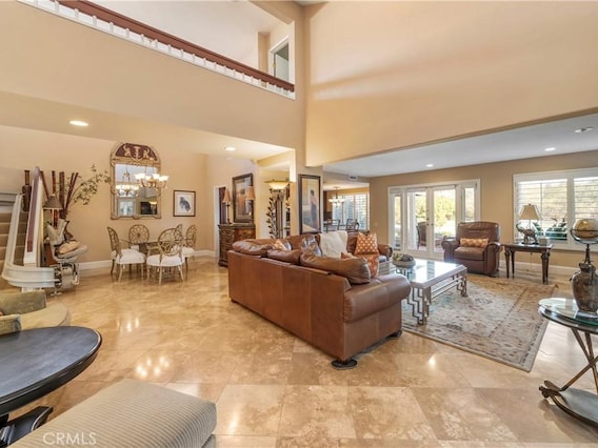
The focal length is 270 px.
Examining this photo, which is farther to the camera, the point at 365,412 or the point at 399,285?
the point at 399,285

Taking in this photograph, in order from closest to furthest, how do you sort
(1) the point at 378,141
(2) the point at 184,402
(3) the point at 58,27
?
(2) the point at 184,402 < (3) the point at 58,27 < (1) the point at 378,141

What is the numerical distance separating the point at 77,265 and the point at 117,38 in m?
4.20

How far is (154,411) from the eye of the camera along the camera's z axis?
115 centimetres

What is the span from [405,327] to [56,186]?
7.75m

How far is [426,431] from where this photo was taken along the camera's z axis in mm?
1595

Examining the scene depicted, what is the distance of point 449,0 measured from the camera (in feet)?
10.7

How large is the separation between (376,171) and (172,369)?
22.7 ft

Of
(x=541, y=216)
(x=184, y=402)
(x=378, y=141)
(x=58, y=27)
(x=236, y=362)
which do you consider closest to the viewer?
(x=184, y=402)

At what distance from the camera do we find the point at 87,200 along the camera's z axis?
265 inches

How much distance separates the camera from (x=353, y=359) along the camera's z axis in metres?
2.42

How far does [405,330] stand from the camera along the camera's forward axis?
299 cm

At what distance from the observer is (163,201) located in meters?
7.86

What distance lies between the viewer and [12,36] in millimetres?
2798

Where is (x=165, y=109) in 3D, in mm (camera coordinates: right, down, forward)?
(-1768, -1523, 3628)

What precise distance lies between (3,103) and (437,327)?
214 inches

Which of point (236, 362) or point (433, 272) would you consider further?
point (433, 272)

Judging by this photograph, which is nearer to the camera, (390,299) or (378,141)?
(390,299)

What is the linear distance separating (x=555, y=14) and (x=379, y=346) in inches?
148

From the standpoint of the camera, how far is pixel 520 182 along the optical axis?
19.4 feet

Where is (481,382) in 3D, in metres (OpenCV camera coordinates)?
(1.44, 1.25, 2.03)

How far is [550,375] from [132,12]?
335 inches

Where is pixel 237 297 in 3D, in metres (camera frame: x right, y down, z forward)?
(-0.89, 1.07, 3.92)
